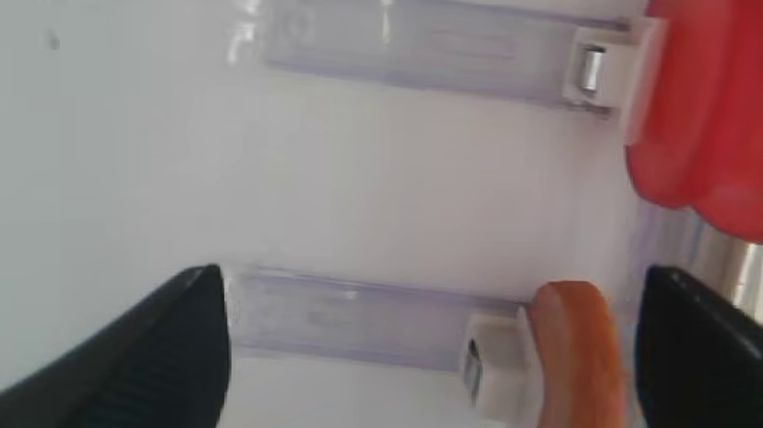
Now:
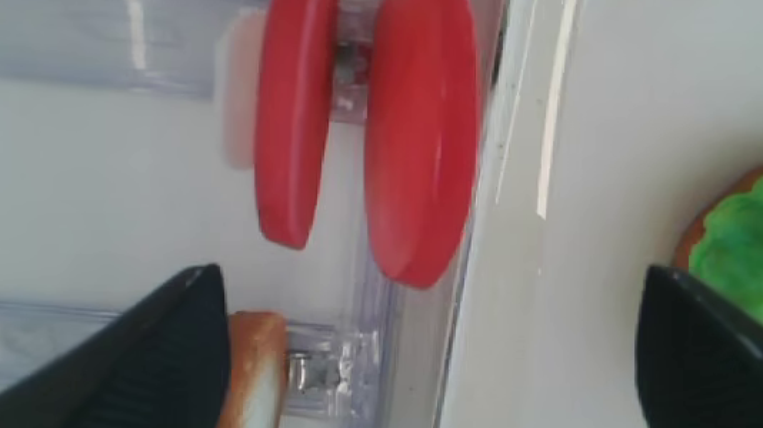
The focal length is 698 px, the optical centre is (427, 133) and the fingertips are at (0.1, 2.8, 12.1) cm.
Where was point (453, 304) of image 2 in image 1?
[743, 282]
